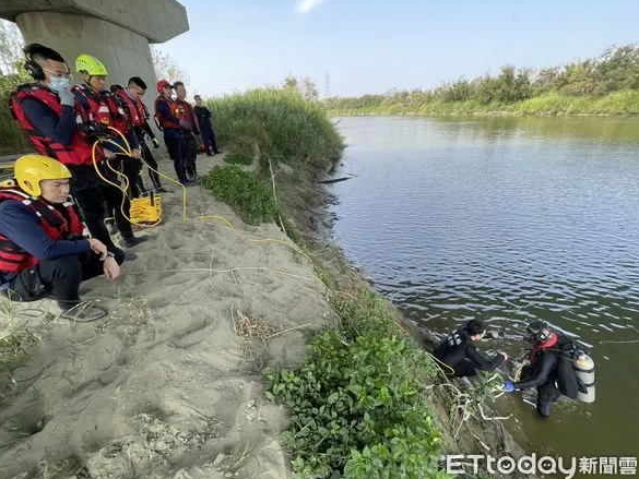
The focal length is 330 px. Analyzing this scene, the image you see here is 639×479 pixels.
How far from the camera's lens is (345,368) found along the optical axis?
2402 mm

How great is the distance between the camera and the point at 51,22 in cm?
643

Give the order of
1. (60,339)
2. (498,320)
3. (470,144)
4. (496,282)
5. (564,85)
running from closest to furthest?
1. (60,339)
2. (498,320)
3. (496,282)
4. (470,144)
5. (564,85)

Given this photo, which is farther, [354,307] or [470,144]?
[470,144]

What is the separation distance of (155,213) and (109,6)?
5.74 meters

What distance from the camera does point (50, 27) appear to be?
6433 mm

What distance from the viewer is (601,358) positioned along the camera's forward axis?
17.0ft

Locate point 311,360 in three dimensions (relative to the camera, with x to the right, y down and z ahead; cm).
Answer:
(-6, 92, 249)

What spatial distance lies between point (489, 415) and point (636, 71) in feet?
171

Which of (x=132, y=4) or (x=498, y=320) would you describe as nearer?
(x=498, y=320)

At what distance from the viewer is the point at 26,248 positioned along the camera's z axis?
8.11 ft

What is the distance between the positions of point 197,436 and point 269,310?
1.46m

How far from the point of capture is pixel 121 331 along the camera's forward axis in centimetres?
272

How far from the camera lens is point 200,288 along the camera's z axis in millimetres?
3374

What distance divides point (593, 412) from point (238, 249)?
5.22 meters

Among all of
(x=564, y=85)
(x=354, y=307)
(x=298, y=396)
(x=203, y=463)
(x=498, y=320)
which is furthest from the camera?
(x=564, y=85)

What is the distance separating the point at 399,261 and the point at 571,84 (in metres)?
50.2

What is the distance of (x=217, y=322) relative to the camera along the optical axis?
2933 mm

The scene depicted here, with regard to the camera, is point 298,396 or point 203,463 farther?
point 298,396

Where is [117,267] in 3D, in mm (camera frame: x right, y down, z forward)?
(-1865, 263, 3032)

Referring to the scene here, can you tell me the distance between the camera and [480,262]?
26.0 ft

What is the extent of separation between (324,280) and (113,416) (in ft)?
9.72

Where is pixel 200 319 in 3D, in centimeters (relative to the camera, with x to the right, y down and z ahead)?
(-107, 72, 296)
